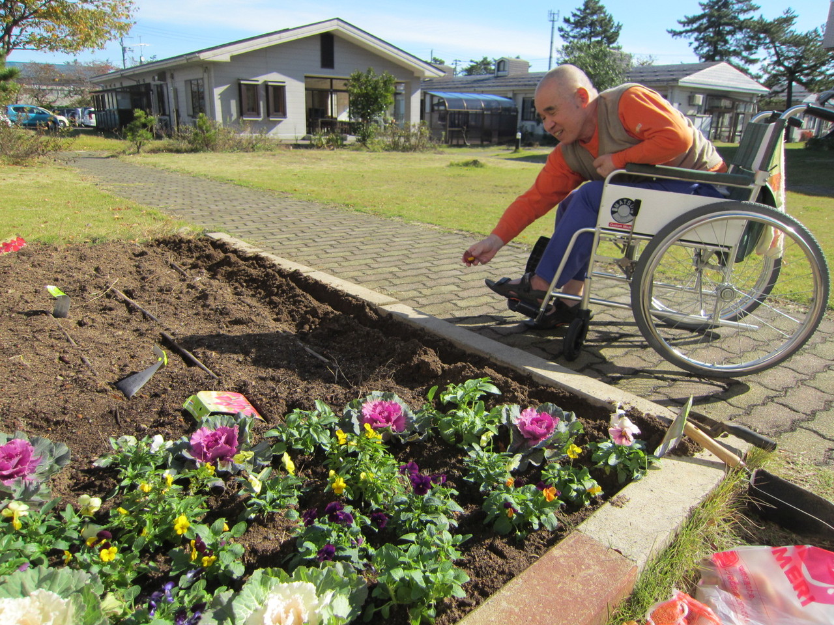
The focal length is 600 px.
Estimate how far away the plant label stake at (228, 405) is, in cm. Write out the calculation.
Opposite edges: (183, 406), (252, 405)
Actual size ~ 25.5 cm
Size in the image = sqrt((252 - 183)**2 + (406 - 405)**2) = 69 px
Depth = focal length * actual size / size in the image = 600 * 25.5 / 69 = 221.7 cm
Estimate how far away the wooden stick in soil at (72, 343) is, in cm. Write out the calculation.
Opposite edges: (51, 313), (97, 376)
Actual size ~ 36.4 cm
Size in the image = sqrt((97 - 51)**2 + (376 - 313)**2) = 78 px
Depth = focal length * actual size / size in the image = 600 * 36.4 / 78 = 280.0 cm
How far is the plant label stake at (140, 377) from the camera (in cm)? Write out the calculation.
Opposite edges: (123, 392), (164, 351)
Actual size ~ 24.3 cm
Size in the image = sqrt((164 - 123)**2 + (392 - 351)**2) = 58 px
Depth = focal length * actual size / size in the image = 600 * 24.3 / 58 = 251.4 cm
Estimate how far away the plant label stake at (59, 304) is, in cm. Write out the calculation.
Opposite edges: (55, 286), (63, 318)
Actual size ~ 17.6 cm
Size in the image = sqrt((63 - 55)**2 + (318 - 286)**2) = 33 px
Depth = focal length * actual size / size in the image = 600 * 17.6 / 33 = 320.0 cm
